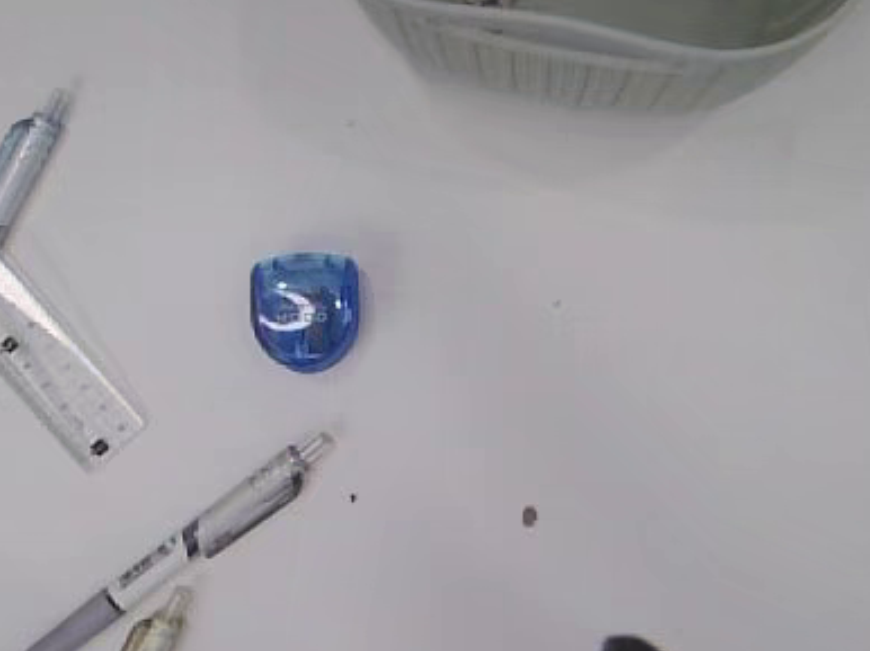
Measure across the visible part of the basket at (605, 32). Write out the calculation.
True size ≈ 12.2 cm
Opposite edges: (379, 28), (830, 28)
Size in pixels = 830 - 379 = 451 px
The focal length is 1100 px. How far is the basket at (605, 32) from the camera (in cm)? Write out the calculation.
Distance = focal length · true size / size in pixels = 1100 · 12.2 / 451 = 29.8 cm
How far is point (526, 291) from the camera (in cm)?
37.6
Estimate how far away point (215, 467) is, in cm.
39.5
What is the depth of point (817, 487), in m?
0.357
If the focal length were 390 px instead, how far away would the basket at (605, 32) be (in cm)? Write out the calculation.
Distance = focal length · true size / size in pixels = 390 · 12.2 / 451 = 10.5 cm
